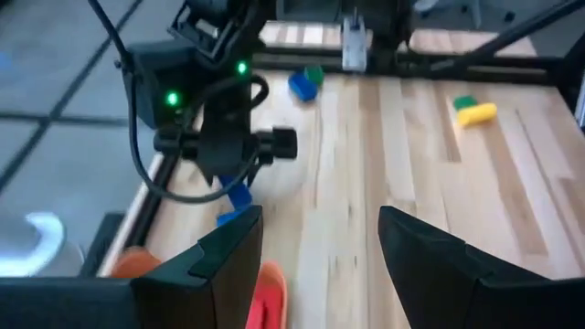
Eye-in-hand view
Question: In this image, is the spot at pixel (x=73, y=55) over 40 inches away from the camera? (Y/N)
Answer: Y

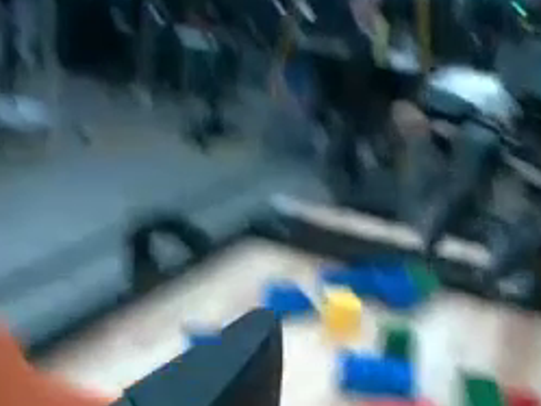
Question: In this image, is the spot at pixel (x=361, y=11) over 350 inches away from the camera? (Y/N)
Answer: N

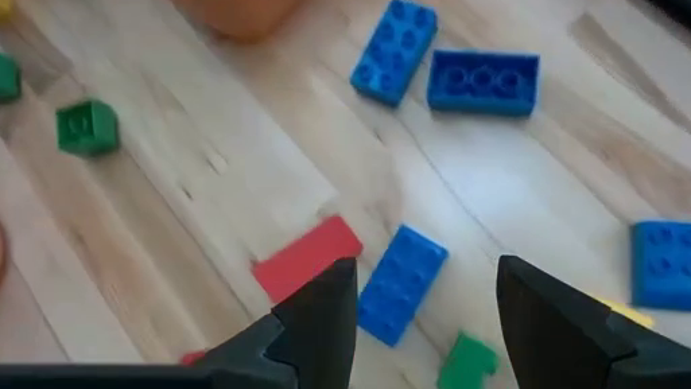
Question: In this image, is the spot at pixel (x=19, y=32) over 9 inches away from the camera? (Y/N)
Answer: Y

